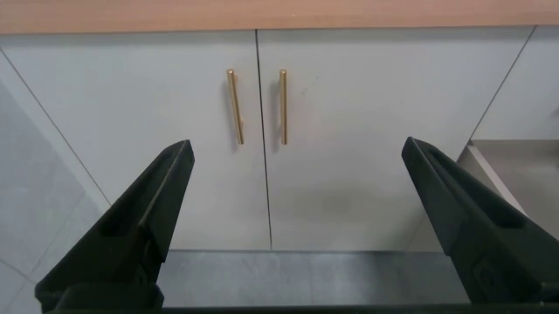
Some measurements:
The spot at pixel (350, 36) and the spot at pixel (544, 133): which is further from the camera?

the spot at pixel (544, 133)

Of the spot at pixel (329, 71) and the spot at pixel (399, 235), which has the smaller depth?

the spot at pixel (329, 71)

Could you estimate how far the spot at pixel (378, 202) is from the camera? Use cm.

64.1 cm

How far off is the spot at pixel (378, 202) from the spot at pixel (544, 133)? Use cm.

32.0 cm

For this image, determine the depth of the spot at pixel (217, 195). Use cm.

61.5 cm

